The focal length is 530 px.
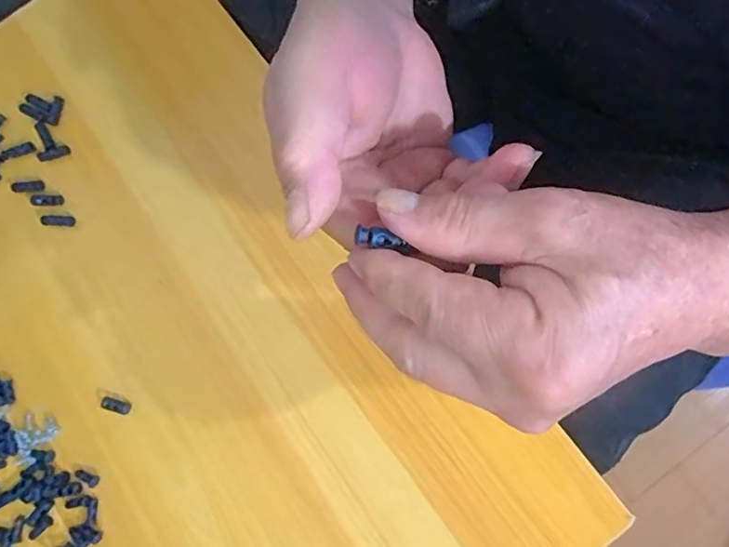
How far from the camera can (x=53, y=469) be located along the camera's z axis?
0.376m

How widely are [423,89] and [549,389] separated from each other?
0.148 metres

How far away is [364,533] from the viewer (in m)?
0.329

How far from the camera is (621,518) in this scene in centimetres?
29.9

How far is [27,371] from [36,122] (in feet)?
0.632

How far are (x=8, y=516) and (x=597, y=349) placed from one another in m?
0.401

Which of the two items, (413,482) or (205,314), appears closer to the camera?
(413,482)

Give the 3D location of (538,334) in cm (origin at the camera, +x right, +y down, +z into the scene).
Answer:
(5.0, 1.7, 14.8)

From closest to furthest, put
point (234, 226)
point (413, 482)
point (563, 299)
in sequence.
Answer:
1. point (563, 299)
2. point (413, 482)
3. point (234, 226)

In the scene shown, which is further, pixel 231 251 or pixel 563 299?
pixel 231 251

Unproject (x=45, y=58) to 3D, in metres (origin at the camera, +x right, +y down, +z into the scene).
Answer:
(-0.261, -0.177, 0.459)

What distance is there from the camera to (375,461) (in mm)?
338

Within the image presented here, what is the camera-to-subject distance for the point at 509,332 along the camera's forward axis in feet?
0.496

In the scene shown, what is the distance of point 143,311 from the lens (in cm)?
39.3

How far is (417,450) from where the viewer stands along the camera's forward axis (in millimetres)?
336

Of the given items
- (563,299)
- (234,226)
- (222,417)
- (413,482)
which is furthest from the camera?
(234,226)

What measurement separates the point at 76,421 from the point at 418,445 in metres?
0.236

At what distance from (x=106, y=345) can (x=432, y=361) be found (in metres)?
0.299

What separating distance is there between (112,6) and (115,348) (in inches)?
11.62

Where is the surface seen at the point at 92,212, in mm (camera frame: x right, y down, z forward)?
(-207, -47, 424)

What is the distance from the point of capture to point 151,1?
47.2 centimetres

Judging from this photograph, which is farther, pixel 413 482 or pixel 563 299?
pixel 413 482

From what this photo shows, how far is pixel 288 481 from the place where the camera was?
13.67 inches
